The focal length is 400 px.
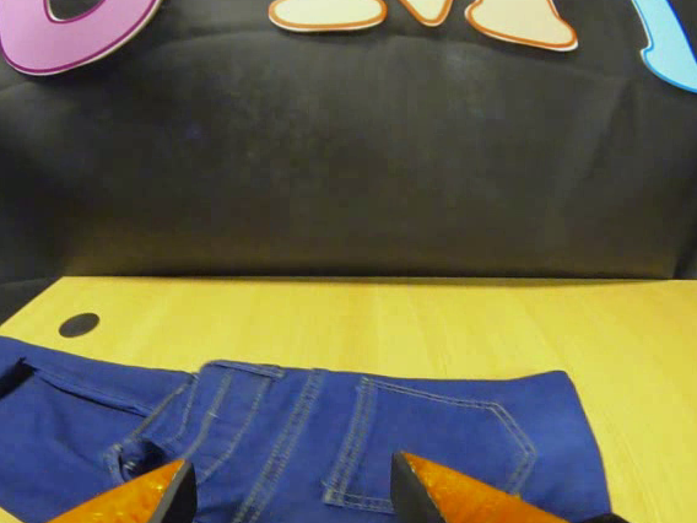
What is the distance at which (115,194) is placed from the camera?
1.378ft

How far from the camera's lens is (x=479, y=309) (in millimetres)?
441

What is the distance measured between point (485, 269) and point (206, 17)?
474 mm

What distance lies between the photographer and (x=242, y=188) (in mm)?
428

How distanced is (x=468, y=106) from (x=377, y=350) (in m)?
0.306

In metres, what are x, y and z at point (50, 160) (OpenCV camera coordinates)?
(-0.367, -0.159, 0.377)

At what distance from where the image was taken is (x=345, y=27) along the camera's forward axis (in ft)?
1.093

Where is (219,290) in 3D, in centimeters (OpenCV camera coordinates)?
(-16.5, 4.1, 48.3)

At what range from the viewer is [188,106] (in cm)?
36.7

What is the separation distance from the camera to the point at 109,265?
1.594 ft

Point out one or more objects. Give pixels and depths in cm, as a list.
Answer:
- jeans (265, 457): 19.9 cm

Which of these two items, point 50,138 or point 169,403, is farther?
point 50,138

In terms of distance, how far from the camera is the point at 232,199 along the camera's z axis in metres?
0.437

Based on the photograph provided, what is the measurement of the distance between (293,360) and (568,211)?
0.394 meters

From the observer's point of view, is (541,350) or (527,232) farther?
(527,232)

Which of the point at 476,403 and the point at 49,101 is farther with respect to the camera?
the point at 49,101

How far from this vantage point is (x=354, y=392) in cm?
25.8

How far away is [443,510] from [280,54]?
1.382 feet
